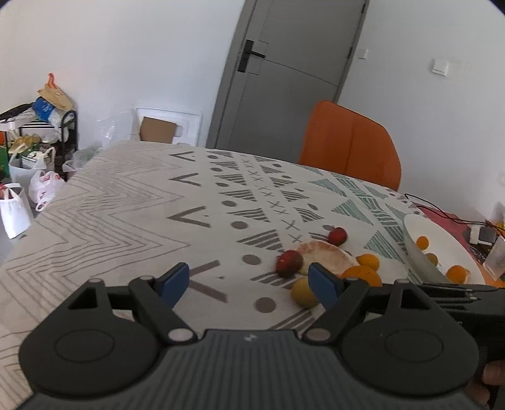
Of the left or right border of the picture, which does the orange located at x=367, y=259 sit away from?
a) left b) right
a)

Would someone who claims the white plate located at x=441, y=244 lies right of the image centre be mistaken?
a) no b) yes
a)

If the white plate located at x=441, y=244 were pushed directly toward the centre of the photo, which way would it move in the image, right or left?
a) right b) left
b)

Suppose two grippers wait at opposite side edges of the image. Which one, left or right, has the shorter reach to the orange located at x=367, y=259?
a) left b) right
b)

